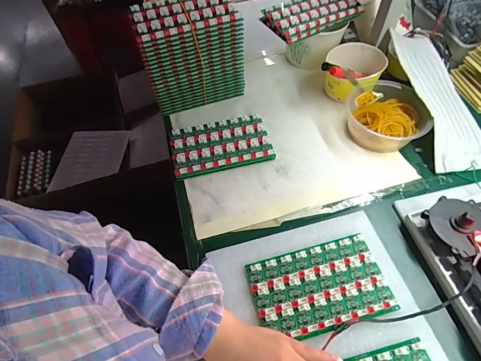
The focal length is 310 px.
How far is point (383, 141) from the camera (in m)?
0.525
